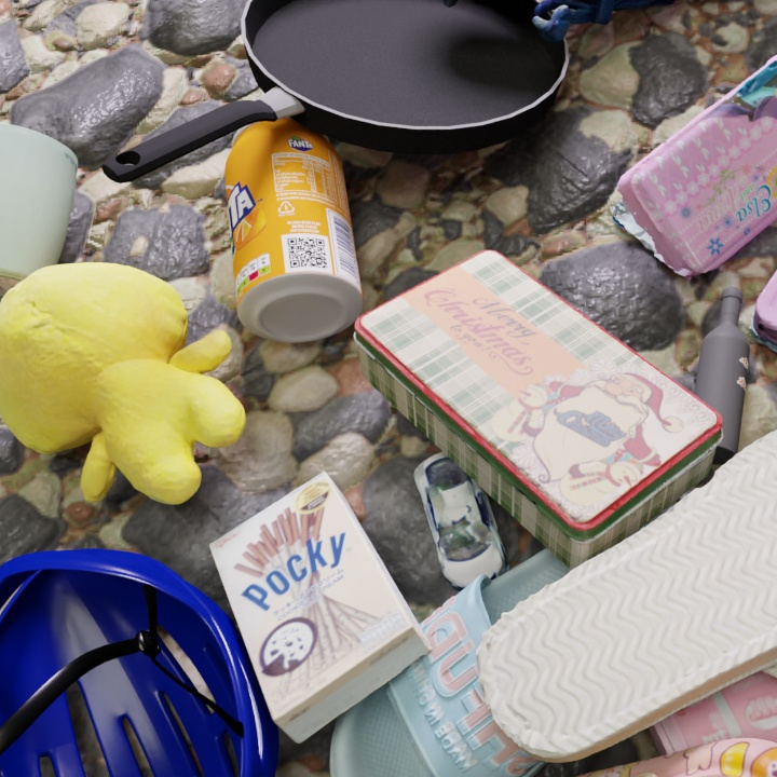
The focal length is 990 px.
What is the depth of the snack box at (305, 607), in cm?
54.4
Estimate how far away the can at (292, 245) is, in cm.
65.6
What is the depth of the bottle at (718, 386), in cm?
60.3
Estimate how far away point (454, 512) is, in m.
0.57
